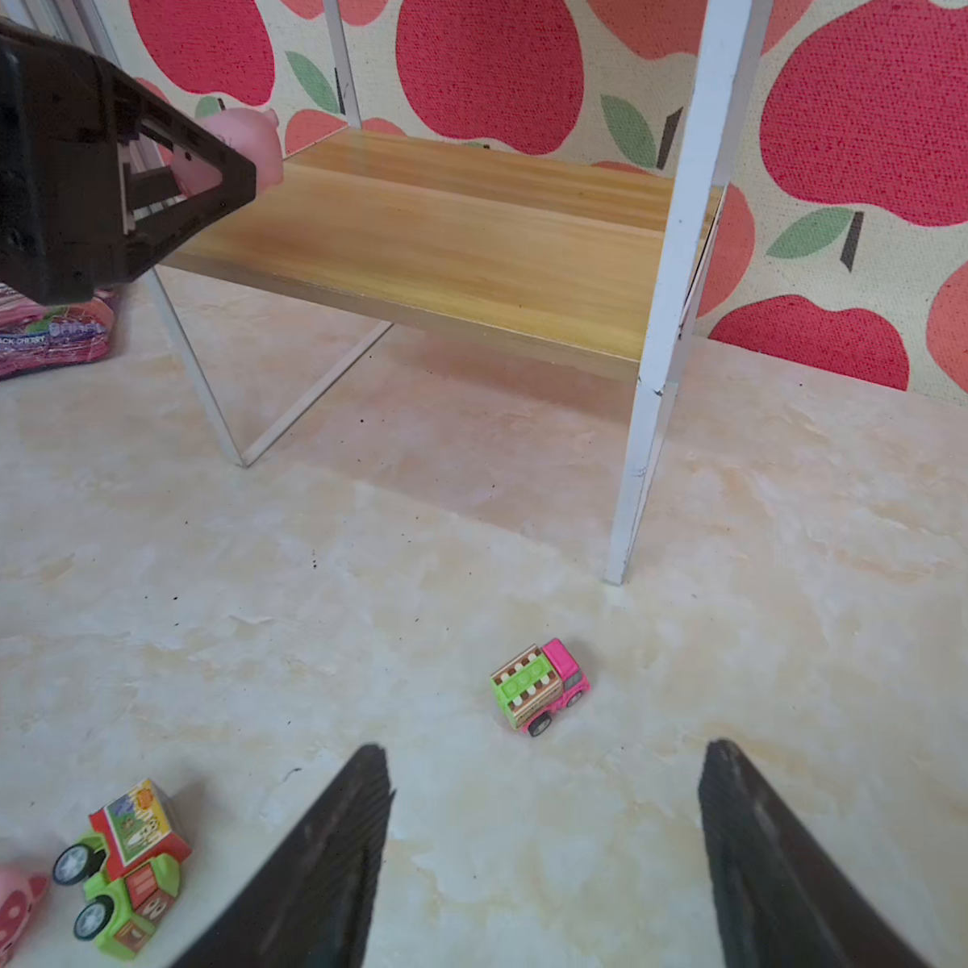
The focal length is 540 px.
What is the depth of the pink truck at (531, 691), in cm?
26.4
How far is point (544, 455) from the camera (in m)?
0.42
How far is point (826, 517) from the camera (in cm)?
38.2
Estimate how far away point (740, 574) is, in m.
0.35
